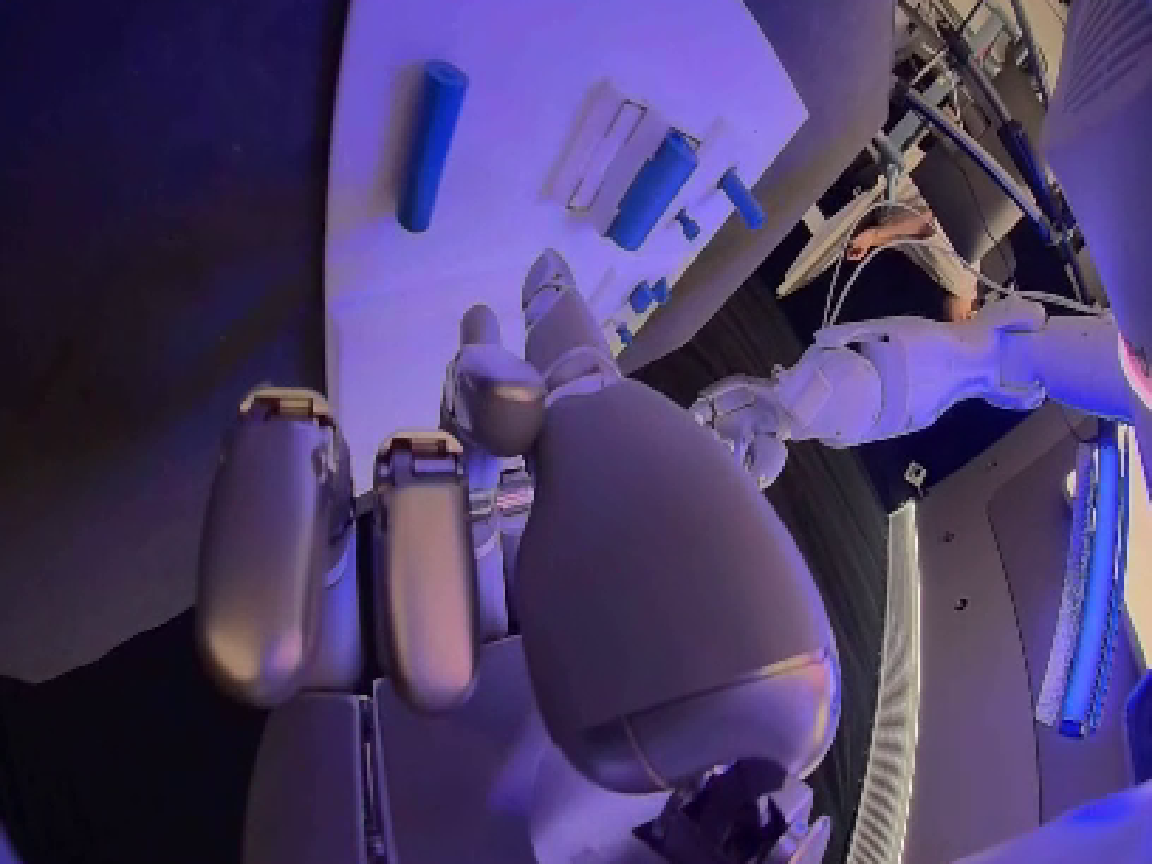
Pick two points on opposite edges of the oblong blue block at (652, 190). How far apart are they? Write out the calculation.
Real size: about 6.4 cm
Edge pixels: (616, 245), (688, 137)
Apparent size = sqrt((688 - 616)^2 + (245 - 137)^2) = 130 px
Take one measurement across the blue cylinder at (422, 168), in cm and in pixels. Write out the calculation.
Real size: about 4.9 cm
Edge pixels: (407, 231), (448, 67)
Apparent size = sqrt((448 - 407)^2 + (231 - 67)^2) = 169 px
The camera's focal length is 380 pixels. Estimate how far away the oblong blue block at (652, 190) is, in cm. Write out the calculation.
Distance from the camera = focal length * real size / apparent size = 380 * 6.4 / 130 = 18.7 cm
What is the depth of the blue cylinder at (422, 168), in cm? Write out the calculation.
Distance from the camera = focal length * real size / apparent size = 380 * 4.9 / 169 = 11.0 cm
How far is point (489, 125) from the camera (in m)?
0.129
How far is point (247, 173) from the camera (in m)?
0.084
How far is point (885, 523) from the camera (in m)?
2.437
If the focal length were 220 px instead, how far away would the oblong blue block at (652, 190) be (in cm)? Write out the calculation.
Distance from the camera = focal length * real size / apparent size = 220 * 6.4 / 130 = 10.8 cm
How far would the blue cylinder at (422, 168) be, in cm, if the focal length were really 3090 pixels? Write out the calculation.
Distance from the camera = focal length * real size / apparent size = 3090 * 4.9 / 169 = 89.6 cm
